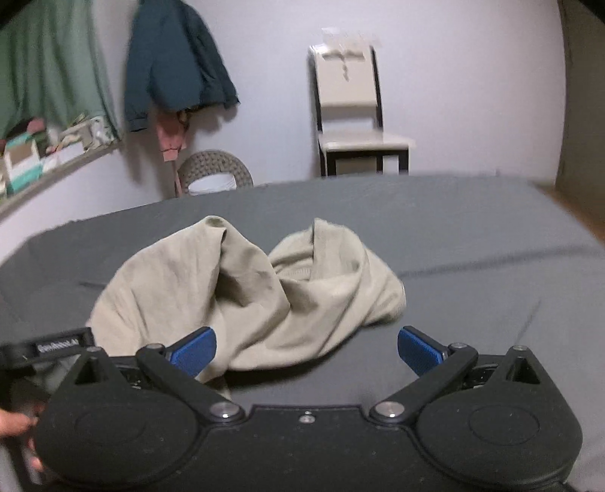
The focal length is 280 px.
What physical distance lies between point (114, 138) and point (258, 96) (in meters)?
0.811

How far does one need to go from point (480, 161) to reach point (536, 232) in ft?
5.476

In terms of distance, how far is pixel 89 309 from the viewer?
10.29 inches

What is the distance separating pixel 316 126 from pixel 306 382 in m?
1.571

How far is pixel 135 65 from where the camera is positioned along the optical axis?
79.6 cm

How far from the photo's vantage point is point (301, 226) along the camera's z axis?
1.219ft

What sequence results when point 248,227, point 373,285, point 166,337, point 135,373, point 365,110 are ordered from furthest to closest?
point 365,110
point 248,227
point 373,285
point 166,337
point 135,373

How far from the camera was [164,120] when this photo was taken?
111.6 cm

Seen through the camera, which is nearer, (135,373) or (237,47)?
(135,373)

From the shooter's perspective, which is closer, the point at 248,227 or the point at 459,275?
the point at 459,275

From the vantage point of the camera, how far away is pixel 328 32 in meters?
1.181

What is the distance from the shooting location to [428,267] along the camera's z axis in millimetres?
281

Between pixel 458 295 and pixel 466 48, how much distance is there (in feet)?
6.155

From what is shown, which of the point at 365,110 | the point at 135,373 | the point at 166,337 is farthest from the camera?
the point at 365,110

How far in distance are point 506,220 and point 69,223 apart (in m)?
0.942

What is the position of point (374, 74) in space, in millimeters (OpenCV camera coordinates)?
(362, -1036, 1280)

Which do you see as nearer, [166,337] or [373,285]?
[166,337]

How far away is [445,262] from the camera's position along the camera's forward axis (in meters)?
0.286

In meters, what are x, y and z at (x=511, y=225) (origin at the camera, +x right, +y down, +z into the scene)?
(0.304, -0.055, 0.342)

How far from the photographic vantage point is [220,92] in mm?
1212

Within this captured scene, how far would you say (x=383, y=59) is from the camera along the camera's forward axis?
50.02 inches

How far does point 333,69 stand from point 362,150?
581 millimetres

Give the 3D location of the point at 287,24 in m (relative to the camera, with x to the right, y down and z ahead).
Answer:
(-0.115, -1.302, 1.137)
